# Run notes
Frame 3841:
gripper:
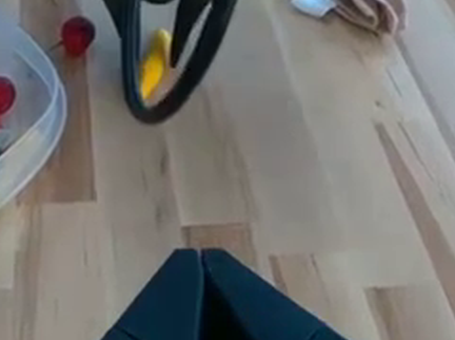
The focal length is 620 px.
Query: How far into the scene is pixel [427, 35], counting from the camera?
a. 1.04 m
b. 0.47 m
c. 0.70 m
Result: b
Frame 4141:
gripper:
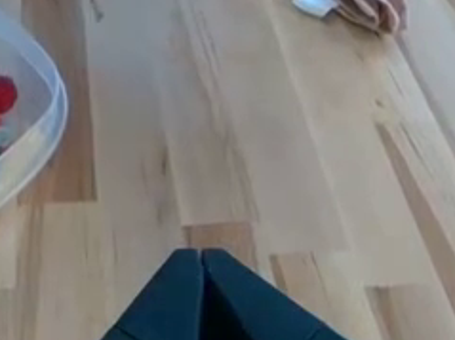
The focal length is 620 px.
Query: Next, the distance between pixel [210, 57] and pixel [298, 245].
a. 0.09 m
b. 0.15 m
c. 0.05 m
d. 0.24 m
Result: b
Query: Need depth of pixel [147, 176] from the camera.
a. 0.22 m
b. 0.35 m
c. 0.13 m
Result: b
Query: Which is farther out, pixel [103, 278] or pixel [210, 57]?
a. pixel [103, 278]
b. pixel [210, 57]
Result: b
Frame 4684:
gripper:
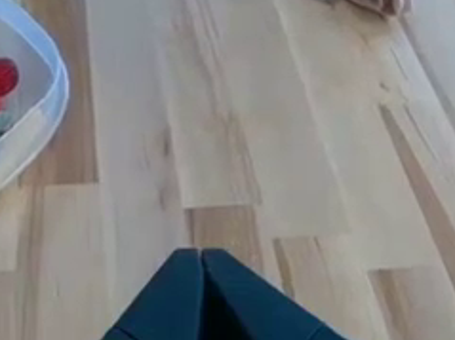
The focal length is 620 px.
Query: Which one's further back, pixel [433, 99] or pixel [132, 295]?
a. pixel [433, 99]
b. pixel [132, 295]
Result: a
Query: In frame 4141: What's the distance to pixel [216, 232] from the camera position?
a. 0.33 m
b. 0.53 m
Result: a
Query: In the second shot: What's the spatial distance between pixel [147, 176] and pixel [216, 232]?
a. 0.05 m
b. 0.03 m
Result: a
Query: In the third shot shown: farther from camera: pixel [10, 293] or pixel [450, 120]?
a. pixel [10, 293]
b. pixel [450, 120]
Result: b
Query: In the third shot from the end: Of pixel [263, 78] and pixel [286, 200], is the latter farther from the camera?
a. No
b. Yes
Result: a
